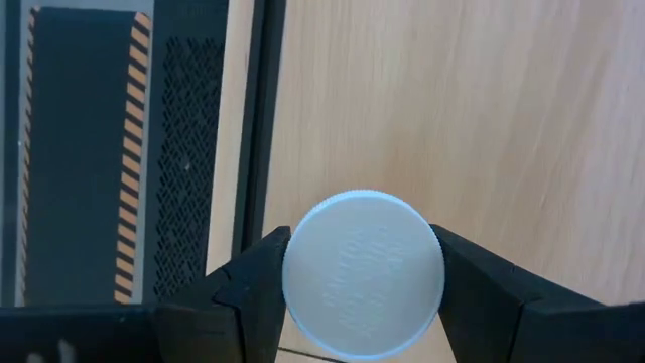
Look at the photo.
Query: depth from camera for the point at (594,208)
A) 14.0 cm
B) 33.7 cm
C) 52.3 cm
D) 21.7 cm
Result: A
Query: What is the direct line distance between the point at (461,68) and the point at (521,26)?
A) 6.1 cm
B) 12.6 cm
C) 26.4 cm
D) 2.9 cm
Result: D
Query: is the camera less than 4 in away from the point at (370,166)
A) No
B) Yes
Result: A
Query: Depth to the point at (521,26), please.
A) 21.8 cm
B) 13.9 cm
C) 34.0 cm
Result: B
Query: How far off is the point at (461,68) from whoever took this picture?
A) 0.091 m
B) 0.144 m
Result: B
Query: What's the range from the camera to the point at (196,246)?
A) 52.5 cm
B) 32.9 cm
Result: A
